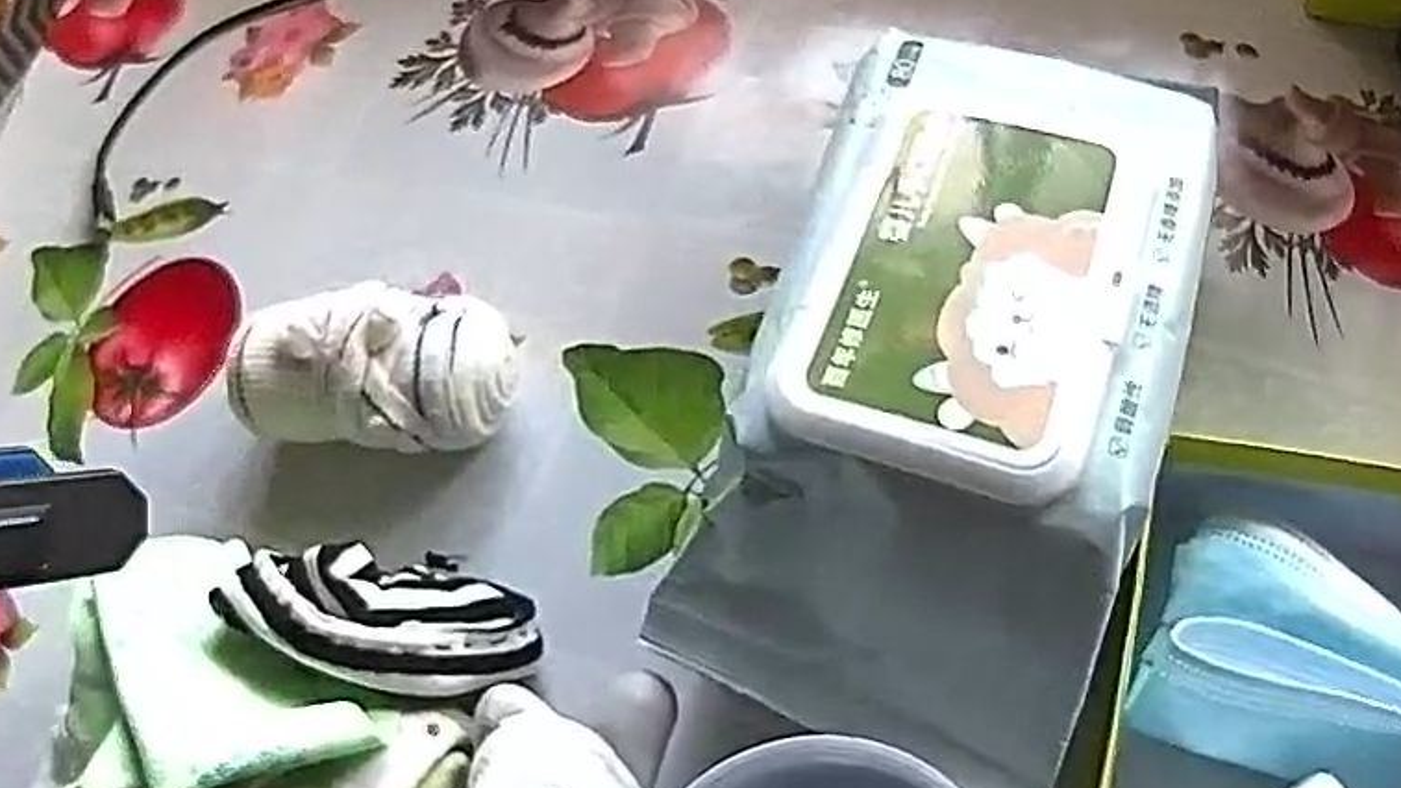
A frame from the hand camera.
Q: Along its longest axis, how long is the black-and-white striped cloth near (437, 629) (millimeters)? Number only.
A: 78
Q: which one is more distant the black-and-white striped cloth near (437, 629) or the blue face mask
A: black-and-white striped cloth
